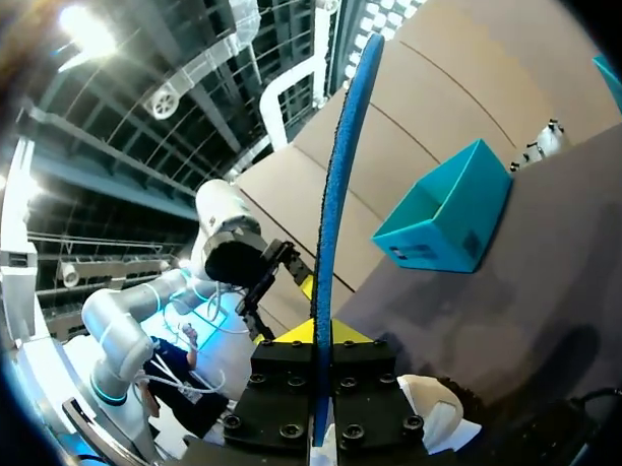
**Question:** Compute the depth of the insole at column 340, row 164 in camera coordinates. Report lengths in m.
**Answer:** approx. 0.08 m

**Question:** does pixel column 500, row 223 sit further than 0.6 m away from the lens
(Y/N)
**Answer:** N

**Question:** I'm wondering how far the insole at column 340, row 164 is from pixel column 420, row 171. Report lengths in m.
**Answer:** approx. 2.01 m

